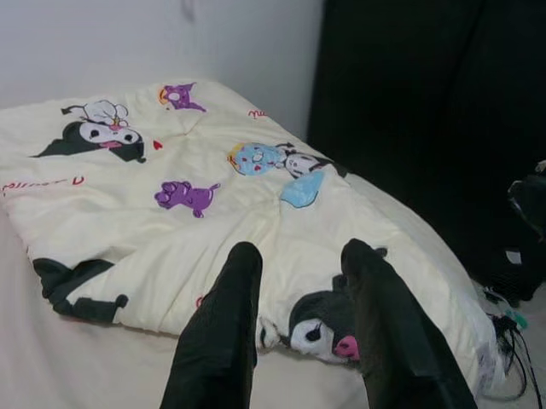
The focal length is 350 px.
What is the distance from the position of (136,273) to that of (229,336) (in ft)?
1.428

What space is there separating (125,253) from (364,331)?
1.623ft

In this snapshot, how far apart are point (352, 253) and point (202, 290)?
1.273 feet

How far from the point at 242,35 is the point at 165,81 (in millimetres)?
277

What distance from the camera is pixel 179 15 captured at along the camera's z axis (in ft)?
2.876

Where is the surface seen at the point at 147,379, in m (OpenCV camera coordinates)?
(-0.159, 0.216, 0.426)

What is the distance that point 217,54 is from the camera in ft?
3.290

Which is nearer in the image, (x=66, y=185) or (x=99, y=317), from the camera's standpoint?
(x=99, y=317)

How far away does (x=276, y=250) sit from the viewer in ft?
1.600

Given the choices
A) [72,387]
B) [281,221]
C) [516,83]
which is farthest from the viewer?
[516,83]

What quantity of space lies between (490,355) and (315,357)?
0.243 metres

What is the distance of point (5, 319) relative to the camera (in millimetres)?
465

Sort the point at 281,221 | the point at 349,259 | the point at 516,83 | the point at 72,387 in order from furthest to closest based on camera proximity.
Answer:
the point at 516,83
the point at 281,221
the point at 72,387
the point at 349,259

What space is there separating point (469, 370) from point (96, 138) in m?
0.775

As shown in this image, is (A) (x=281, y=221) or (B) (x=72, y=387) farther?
(A) (x=281, y=221)

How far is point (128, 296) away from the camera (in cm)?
44.5

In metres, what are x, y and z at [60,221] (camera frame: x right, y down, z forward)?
(-0.336, 0.026, 0.537)

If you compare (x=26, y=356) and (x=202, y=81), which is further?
(x=202, y=81)

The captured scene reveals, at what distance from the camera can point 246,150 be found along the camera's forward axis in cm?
76.9

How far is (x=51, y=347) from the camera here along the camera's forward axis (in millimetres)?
443

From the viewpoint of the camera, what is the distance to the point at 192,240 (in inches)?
19.11

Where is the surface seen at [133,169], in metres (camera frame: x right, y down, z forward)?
(-0.273, -0.066, 0.661)

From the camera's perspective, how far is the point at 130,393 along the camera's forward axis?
0.413 m
